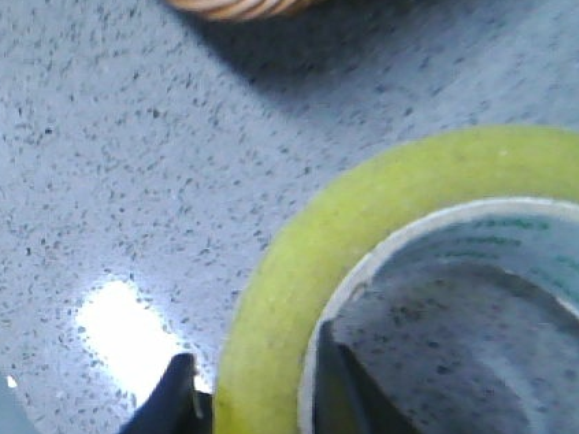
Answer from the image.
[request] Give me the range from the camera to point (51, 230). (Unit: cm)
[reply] 23.3 cm
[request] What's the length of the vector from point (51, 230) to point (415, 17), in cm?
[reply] 15.2 cm
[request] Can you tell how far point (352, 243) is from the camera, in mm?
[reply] 117 mm
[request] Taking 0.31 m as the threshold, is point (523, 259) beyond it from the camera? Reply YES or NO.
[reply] NO
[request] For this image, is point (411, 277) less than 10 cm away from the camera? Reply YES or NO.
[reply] NO
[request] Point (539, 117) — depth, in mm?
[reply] 232 mm
